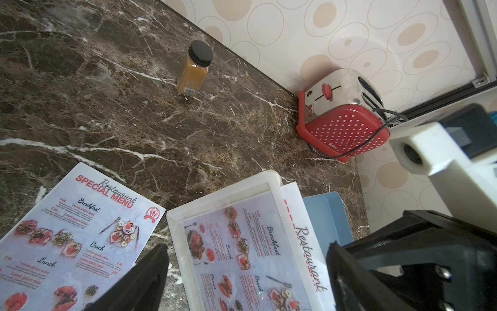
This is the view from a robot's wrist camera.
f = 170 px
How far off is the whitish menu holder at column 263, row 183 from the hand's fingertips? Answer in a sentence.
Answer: From the end effector fingertips to the whitish menu holder at column 263, row 183 it is 88 mm.
